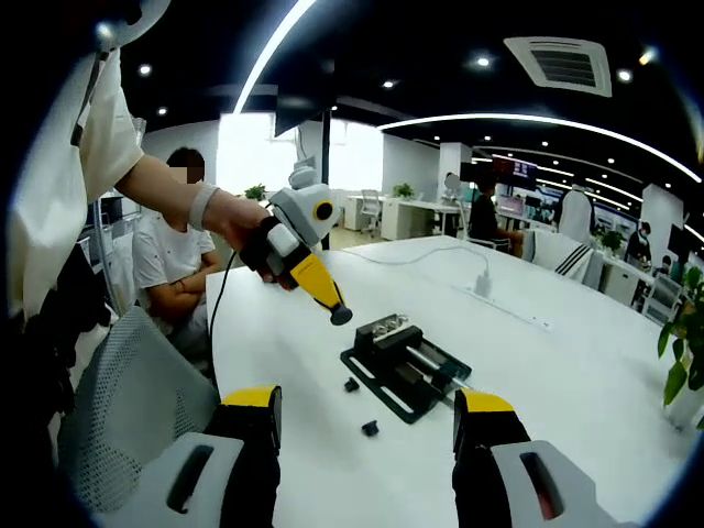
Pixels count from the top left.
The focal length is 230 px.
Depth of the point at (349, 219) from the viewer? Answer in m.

4.89 meters.

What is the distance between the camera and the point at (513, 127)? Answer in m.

3.24 meters.

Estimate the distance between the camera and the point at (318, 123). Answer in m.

3.78 meters.

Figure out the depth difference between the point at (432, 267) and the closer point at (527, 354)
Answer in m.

0.40 meters.

